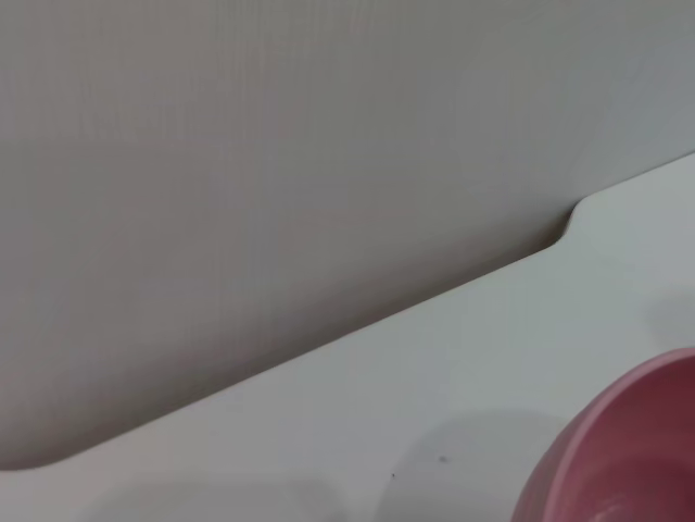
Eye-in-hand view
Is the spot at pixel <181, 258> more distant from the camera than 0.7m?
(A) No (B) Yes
(A) No
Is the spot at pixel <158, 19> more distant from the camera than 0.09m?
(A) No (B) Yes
(B) Yes
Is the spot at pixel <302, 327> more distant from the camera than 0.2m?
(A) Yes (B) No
(A) Yes
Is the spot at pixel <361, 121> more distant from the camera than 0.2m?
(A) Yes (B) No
(A) Yes
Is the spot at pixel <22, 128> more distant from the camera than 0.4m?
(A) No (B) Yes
(A) No
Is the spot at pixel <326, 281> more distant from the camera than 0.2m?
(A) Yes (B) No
(A) Yes
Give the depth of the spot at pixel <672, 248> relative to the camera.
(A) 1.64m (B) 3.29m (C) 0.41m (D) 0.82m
(C) 0.41m
